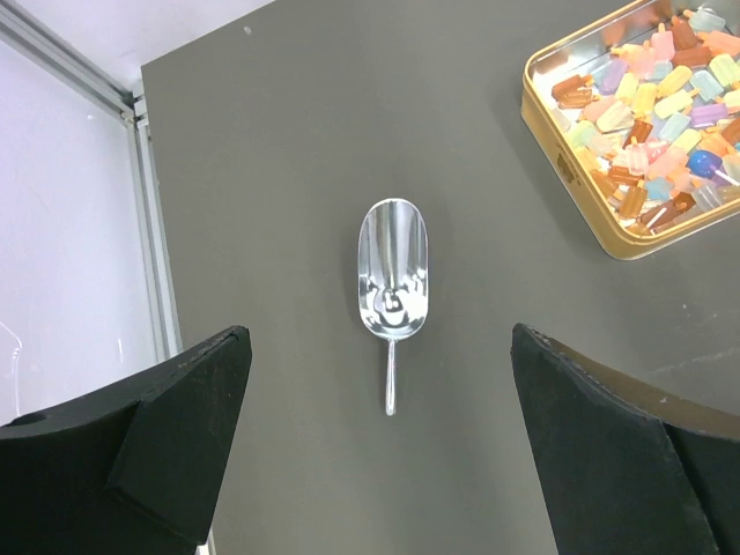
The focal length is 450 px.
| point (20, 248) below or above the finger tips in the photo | Above |
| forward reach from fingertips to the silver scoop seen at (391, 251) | 17.8 cm |
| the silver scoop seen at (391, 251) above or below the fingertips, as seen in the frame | Above |
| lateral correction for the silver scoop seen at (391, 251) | Right |
